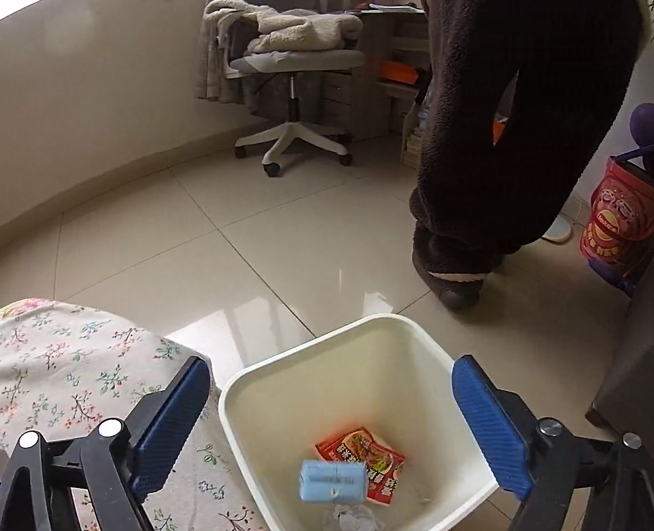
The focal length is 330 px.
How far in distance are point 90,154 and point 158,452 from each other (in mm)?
1647

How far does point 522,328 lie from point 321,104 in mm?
1521

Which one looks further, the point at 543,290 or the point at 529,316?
the point at 543,290

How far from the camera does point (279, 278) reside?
2.698 ft

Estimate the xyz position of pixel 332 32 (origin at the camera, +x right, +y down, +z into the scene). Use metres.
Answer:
(0.018, -0.897, 1.029)

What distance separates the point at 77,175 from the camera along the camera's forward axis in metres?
1.182

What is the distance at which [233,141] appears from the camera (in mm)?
1616

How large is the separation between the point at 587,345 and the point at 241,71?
1.516 m

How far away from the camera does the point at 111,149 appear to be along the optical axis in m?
1.242

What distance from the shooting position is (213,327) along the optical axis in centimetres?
69.6

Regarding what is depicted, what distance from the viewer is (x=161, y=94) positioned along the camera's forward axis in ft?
4.123

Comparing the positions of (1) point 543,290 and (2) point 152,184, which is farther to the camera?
(2) point 152,184

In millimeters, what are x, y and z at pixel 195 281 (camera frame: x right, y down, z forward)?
(-346, 41, 817)

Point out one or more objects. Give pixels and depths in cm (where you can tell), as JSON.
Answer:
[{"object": "crumpled grey scrap", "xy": [353, 523], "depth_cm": 31.7}, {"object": "light-blue carton", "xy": [332, 481]}, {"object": "grey office chair", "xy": [290, 63], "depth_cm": 99.9}, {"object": "white bin", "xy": [249, 392], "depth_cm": 30.0}, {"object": "red snack wrapper", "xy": [368, 458]}]

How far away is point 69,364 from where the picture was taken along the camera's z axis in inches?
11.37

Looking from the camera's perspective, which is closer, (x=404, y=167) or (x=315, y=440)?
(x=315, y=440)

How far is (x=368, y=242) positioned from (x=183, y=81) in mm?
1204

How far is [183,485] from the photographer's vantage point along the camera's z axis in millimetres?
207
